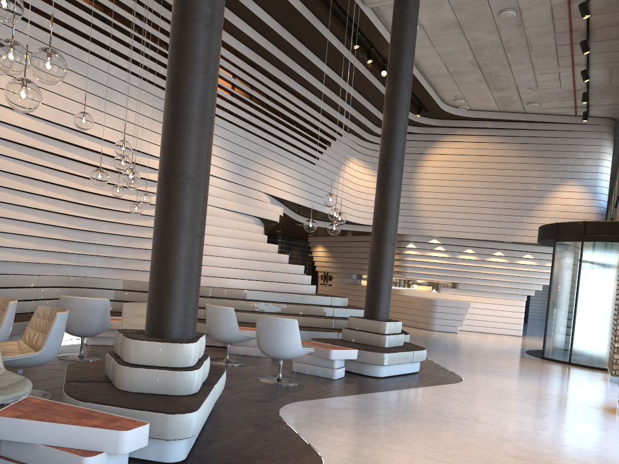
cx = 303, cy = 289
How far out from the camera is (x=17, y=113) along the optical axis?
6309 millimetres

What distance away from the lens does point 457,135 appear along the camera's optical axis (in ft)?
49.3

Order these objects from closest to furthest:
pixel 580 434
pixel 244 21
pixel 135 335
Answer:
pixel 135 335 → pixel 580 434 → pixel 244 21

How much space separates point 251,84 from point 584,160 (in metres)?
9.33

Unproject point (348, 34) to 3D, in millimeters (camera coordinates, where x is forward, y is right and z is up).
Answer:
(10406, 882, 4980)

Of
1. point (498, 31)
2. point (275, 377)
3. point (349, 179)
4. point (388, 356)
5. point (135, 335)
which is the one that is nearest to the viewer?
point (135, 335)

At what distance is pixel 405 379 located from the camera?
7131mm

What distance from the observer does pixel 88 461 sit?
268cm

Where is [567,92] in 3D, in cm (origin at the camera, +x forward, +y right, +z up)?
(1265, 628, 468)

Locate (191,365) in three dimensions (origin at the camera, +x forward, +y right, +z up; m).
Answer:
(3.76, -0.79, -0.53)

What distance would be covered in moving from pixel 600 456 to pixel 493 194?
11553mm

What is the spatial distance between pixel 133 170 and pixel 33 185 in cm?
247

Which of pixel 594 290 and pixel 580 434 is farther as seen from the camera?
pixel 594 290

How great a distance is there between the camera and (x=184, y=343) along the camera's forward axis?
3.70 m

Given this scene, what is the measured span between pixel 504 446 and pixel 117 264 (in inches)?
258

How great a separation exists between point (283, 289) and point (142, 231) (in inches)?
105

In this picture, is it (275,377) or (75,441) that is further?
(275,377)

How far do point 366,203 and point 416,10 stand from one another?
26.1 feet

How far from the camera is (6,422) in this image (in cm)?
281

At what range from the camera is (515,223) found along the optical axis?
48.1 ft

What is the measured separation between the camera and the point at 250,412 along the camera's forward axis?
475 centimetres

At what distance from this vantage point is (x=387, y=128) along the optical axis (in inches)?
302

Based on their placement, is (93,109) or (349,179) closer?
(93,109)
